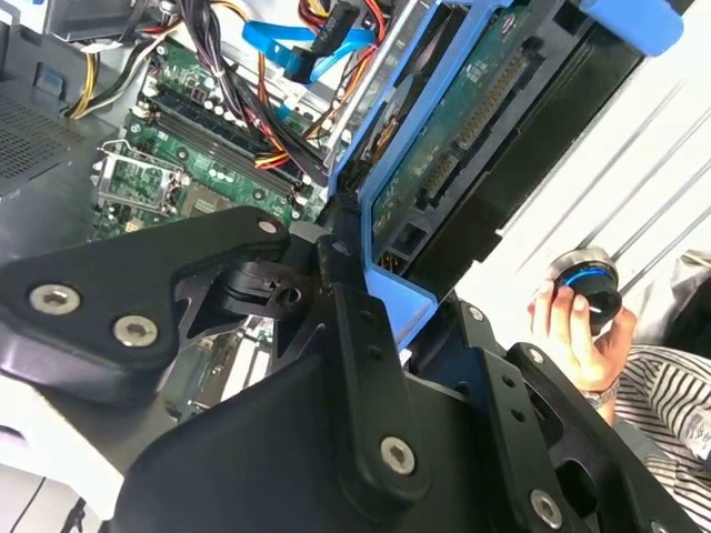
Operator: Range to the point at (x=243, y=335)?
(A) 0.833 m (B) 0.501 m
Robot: (B)
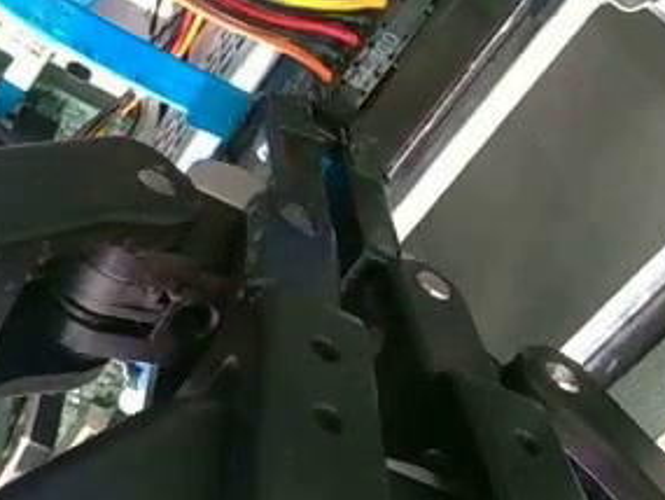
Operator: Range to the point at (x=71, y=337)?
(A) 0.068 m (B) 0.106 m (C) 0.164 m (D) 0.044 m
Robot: (B)
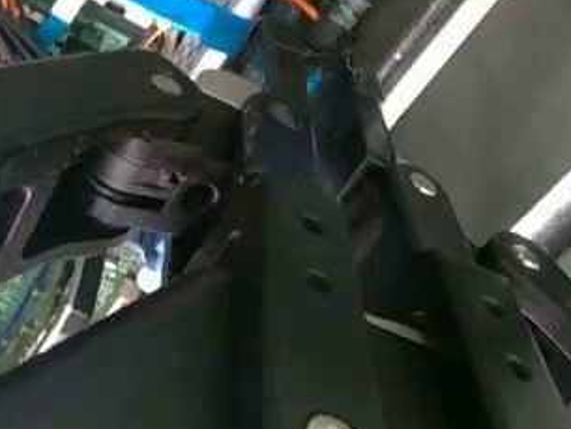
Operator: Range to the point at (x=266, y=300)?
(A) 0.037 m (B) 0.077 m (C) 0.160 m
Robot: (B)
